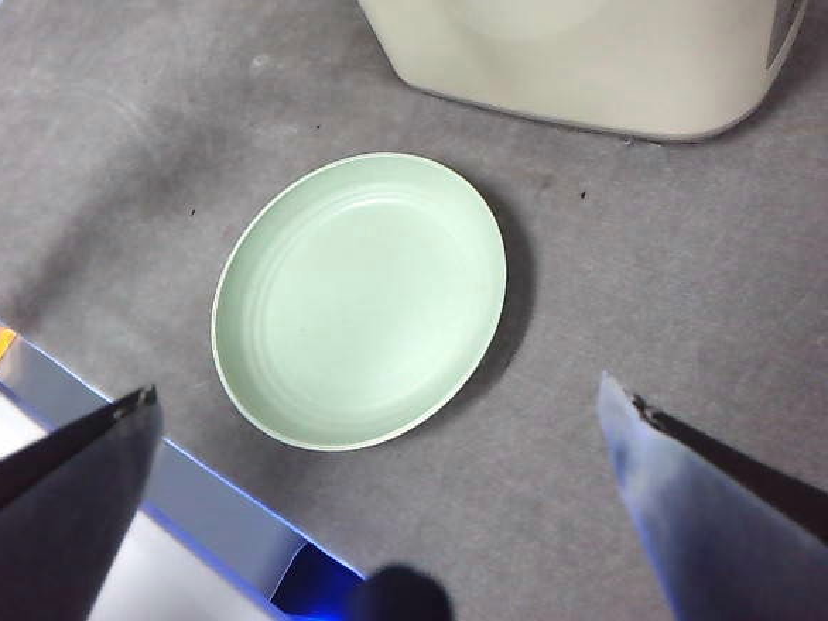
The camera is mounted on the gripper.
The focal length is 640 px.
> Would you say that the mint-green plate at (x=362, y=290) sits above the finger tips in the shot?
Yes.
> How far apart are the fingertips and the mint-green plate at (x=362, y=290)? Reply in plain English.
The mint-green plate is 27.8 cm away.
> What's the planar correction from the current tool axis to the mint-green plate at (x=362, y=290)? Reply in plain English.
Shift 1.5 cm to the left and 8.2 cm down.
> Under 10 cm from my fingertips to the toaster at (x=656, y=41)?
no
